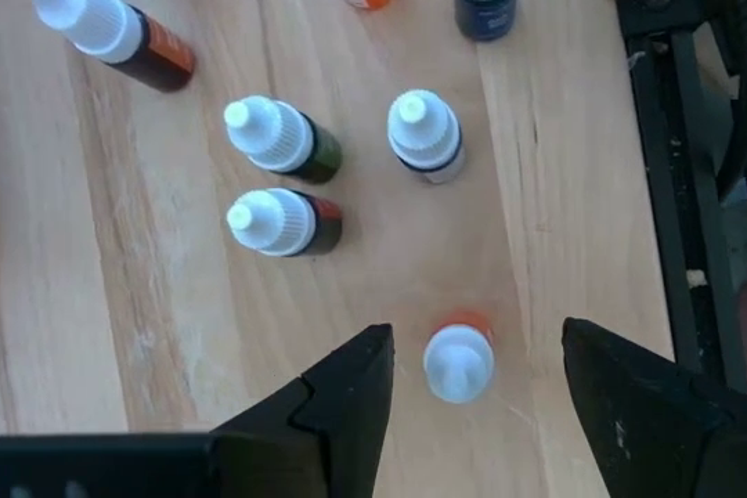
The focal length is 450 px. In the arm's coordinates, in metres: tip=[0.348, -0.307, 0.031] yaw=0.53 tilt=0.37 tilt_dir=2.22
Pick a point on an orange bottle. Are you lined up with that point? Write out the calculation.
Orange bottle: at (458, 365)
Where the gripper would land: (475, 332)
Offset right in the picture ~ -0.004 m
Offset up in the picture ~ -0.007 m
Picture right, in the arm's axes = (cos(yaw), sin(yaw)) = (cos(0.53), sin(0.53)) = (0.863, 0.506)
Picture up, in the arm's axes = (-sin(yaw), cos(yaw)) = (-0.506, 0.863)
Move = offset right * picture right + offset up * picture up = -0.004 * (0.863, 0.506) + (-0.007) * (-0.506, 0.863) = (0.000, -0.008) m
Target = tip + move = (0.348, -0.307) + (0.000, -0.008) = (0.348, -0.315) m
Length of the move = sqrt(0.000**2 + (-0.008)**2) = 0.008 m
Lined up (within 0.02 m)? 0.008 < 0.02, so yes
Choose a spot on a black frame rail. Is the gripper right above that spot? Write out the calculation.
Black frame rail: at (679, 208)
Where the gripper would land: (475, 332)
Offset right in the picture ~ 0.065 m
Offset up in the picture ~ 0.034 m
Picture right, in the arm's axes = (cos(yaw), sin(yaw)) = (cos(0.53), sin(0.53)) = (0.863, 0.506)
Picture up, in the arm's axes = (-sin(yaw), cos(yaw)) = (-0.506, 0.863)
Move = offset right * picture right + offset up * picture up = 0.065 * (0.863, 0.506) + 0.034 * (-0.506, 0.863) = (0.039, 0.062) m
Target = tip + move = (0.348, -0.307) + (0.039, 0.062) = (0.387, -0.245) m
Length of the move = sqrt(0.039**2 + 0.062**2) = 0.073 m
Lined up (within 0.02 m)? 0.073 >= 0.02, so no
